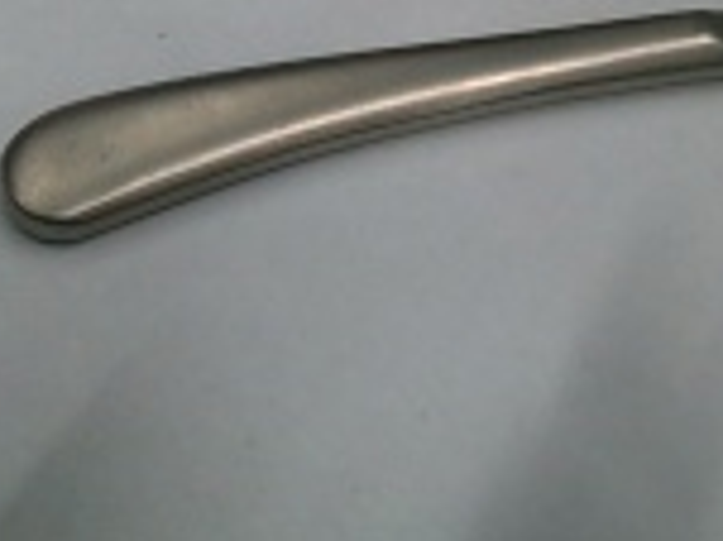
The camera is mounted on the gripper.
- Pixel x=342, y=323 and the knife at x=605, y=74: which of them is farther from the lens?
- The knife at x=605, y=74
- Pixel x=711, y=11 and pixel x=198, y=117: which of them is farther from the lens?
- Pixel x=711, y=11
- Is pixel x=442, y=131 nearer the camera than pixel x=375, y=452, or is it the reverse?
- Pixel x=375, y=452
